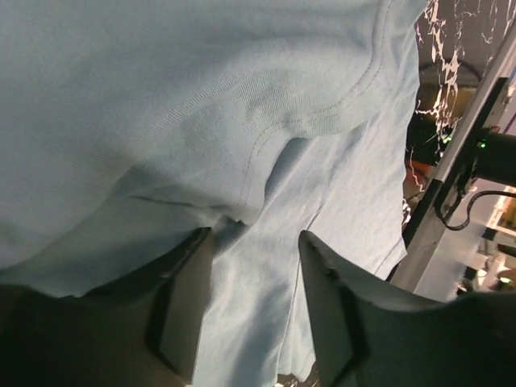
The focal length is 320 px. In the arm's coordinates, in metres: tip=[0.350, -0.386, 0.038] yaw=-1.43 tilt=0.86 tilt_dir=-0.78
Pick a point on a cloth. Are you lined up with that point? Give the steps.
Cloth: pixel (266, 156)
Where the gripper would land if lowered straight down: (231, 224)
Gap right in the image ≈ 0.016 m
Gap up in the image ≈ 0.035 m
Image right, in the arm's axes = (cos(yaw), sin(yaw)) = (cos(-1.43), sin(-1.43)) = (0.140, -0.990)
Image up, in the arm's axes = (-sin(yaw), cos(yaw)) = (0.990, 0.140)
Move = gap right · image right + gap up · image up = 0.016 · (0.140, -0.990) + 0.035 · (0.990, 0.140) = (0.037, -0.011) m
Target = tip + move = (0.350, -0.386) + (0.037, -0.011) = (0.387, -0.397) m
Length of the move = √(0.037² + (-0.011)²) = 0.039 m
Lined up (within 0.02 m)? 0.039 ≥ 0.02, so no
